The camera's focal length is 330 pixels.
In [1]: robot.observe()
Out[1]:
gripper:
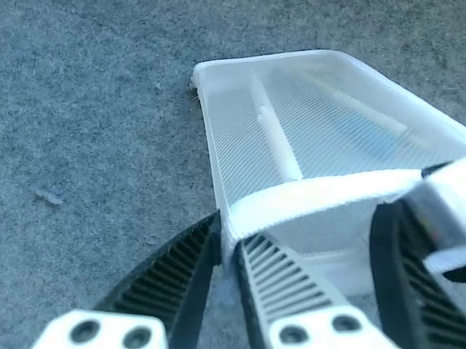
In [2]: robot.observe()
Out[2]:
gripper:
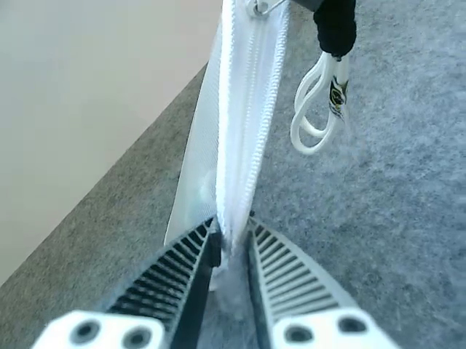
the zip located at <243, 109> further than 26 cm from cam no
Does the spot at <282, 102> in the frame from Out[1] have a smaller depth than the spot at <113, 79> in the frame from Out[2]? yes
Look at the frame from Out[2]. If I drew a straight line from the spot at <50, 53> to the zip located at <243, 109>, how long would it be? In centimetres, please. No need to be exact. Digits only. 34
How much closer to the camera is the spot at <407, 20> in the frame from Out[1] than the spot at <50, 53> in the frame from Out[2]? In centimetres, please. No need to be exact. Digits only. 8
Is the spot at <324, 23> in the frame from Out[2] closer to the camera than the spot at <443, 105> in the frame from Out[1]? yes
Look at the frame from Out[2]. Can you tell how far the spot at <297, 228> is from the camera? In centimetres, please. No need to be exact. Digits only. 25
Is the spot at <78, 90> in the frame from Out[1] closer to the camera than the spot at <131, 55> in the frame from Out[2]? yes
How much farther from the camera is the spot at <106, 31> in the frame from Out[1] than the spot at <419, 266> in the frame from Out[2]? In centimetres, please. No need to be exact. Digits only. 11
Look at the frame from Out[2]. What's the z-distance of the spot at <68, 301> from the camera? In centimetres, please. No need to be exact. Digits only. 34
